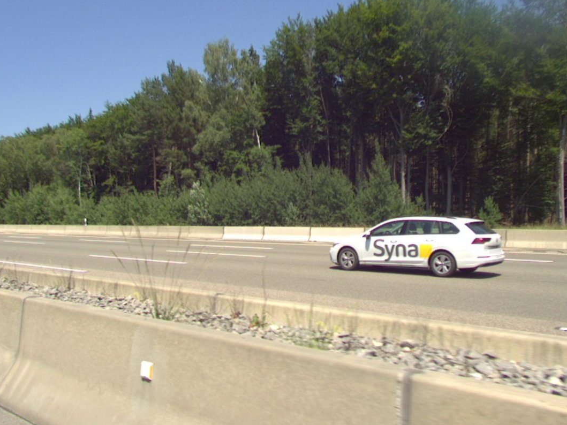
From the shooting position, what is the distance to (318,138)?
6624cm

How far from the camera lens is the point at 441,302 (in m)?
9.30

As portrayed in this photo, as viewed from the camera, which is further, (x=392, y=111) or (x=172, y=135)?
(x=172, y=135)

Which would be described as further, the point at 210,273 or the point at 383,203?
the point at 383,203

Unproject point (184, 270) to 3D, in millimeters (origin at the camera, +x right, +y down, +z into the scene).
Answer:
(-2893, 1631, 15523)

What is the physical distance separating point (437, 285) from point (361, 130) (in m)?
55.2

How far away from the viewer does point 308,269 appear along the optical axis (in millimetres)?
15540

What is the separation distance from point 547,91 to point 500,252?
40.4 m

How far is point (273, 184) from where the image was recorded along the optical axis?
56391 mm

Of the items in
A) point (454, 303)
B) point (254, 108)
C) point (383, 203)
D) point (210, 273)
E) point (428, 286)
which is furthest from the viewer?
point (254, 108)

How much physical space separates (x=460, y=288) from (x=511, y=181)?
5138 cm

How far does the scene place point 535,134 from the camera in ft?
185

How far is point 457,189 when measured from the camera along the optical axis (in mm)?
67712

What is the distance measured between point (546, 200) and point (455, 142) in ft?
38.9

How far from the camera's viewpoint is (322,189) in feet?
166

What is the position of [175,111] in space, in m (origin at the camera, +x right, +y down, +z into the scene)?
(-13.98, -12.67, 68.49)

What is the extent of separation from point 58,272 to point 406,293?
32.2ft

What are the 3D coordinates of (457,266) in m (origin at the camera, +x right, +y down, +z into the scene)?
(4.09, 1.24, 12.69)

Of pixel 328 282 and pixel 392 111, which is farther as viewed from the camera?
pixel 392 111

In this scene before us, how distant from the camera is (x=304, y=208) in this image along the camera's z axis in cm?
5372

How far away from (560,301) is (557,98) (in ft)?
141

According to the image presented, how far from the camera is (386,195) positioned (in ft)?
154

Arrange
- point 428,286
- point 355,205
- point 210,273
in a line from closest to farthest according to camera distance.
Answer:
point 428,286 < point 210,273 < point 355,205
